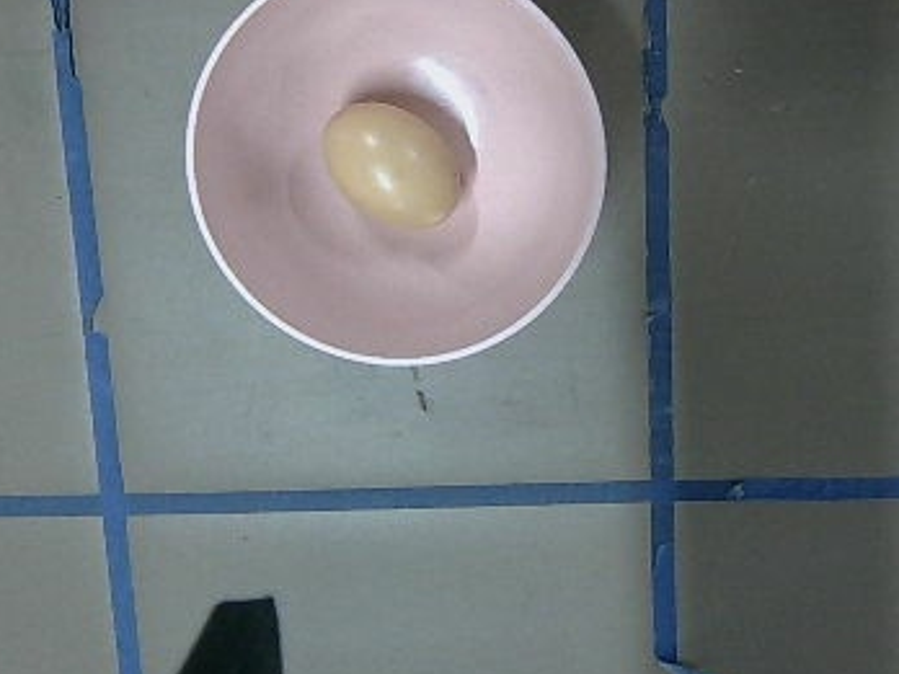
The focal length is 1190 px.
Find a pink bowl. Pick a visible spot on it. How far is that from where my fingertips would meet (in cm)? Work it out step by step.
Where the fingertips would meet: pixel (636, 626), depth ≈ 16.0 cm
Pink bowl: pixel (419, 32), depth ≈ 46.8 cm
Forward = object depth - fingertip depth = 46.8 - 16.0 = 30.8 cm
Right of the fingertips ≈ -6.2 cm
Down from the fingertips ≈ -12.1 cm
Straight-line distance = sqrt(forward^2 + right^2 + down^2) = sqrt(30.8^2 + (-6.2)^2 + (-12.1)^2) = 33.7 cm
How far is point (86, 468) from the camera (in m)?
0.52
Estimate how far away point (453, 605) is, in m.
0.53
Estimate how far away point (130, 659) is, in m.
0.54
